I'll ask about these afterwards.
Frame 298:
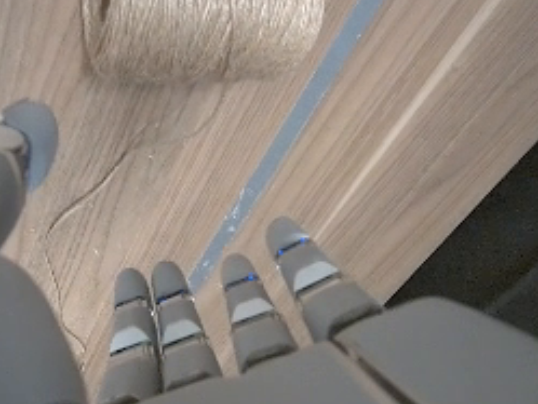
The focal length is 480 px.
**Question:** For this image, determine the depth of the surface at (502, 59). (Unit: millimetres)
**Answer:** 453

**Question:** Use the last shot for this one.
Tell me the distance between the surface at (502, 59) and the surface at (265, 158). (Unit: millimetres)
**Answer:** 198

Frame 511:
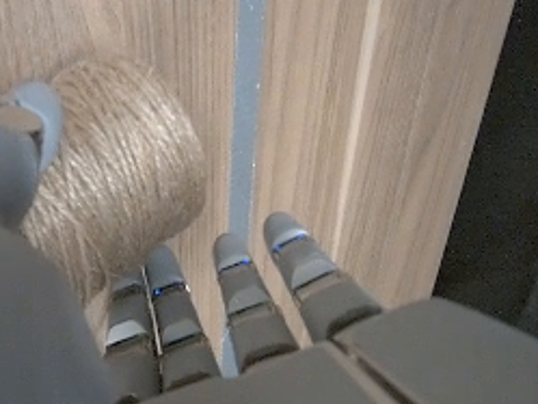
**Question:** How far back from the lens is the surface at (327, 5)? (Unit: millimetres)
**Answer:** 293

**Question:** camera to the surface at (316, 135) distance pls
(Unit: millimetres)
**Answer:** 320

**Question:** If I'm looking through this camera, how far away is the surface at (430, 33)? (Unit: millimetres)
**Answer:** 376

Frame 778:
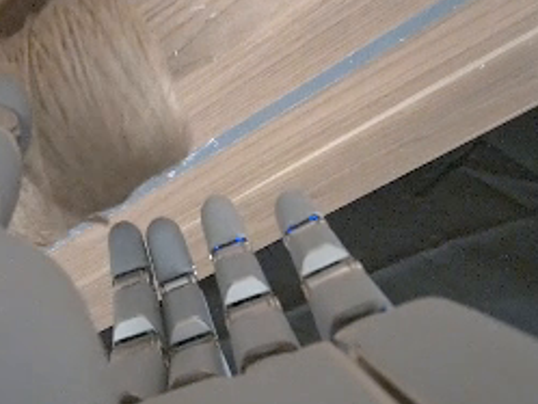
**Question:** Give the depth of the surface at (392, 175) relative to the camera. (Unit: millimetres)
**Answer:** 566

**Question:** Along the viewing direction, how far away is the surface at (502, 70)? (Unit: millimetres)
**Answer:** 466

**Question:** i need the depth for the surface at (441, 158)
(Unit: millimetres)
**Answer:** 601

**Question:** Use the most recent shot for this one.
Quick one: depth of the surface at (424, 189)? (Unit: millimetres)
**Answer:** 589

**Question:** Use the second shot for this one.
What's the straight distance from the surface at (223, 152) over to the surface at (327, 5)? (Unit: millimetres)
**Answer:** 92

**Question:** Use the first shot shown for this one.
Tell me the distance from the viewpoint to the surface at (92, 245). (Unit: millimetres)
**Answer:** 343

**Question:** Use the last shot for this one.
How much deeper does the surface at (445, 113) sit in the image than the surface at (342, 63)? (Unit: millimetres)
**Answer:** 159

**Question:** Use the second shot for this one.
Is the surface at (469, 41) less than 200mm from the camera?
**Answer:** no

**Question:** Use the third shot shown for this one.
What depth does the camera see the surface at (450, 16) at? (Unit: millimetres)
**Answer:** 346

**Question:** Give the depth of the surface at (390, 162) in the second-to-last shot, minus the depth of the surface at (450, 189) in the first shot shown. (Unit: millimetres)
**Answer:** -133

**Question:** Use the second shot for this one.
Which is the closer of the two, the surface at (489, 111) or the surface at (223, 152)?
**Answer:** surface at (223, 152)

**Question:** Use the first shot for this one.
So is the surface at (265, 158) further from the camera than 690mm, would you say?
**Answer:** no

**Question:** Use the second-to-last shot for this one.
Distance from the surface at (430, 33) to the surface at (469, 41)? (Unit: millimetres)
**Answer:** 53

